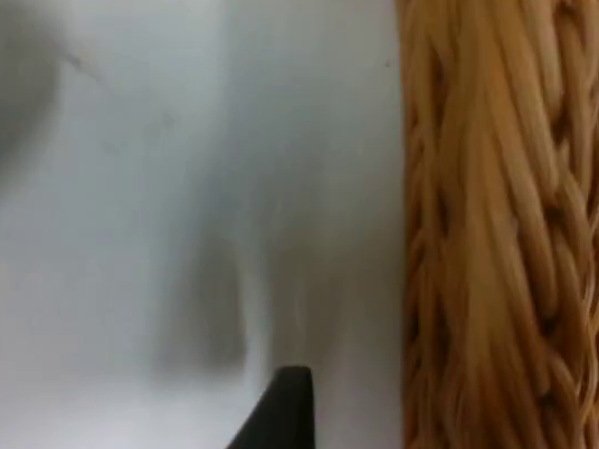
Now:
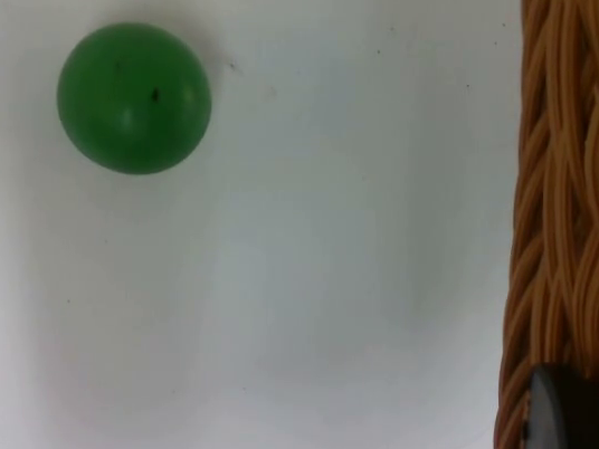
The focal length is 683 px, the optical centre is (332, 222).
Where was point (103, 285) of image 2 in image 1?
out of view
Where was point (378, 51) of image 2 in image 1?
[399, 63]
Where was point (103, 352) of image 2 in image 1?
out of view
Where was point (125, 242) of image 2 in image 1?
out of view
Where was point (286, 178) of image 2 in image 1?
[195, 292]
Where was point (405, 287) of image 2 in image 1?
out of view
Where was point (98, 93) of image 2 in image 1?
out of view
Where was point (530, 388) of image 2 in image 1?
on the gripper
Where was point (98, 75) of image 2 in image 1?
out of view
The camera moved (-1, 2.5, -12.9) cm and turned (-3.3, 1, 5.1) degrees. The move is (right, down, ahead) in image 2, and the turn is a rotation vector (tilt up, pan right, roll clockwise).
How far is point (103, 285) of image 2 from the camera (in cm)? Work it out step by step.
Match in image 1: out of view, so can't triangulate
Depth ≈ 23.0 cm
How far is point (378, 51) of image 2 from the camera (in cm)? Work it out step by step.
Match in image 1: (399, 63)
Lens distortion: small
Corrected for the turn = (399, 63) rotated by (3.3, -1, -5.1) degrees = (372, 16)
Disparity in y = 16 − 51 = -35 px
Pixels from centre = 16 − 222 = -206 px
Depth = (focal length × move down − pixels from centre × move ahead) ÷ disparity = (683 × 2.5 − (-206) × (-12.9)) ÷ (-35) = (1707.5 − 2657.4) ÷ (-35) = -949.9 ÷ (-35) = 27.1 cm
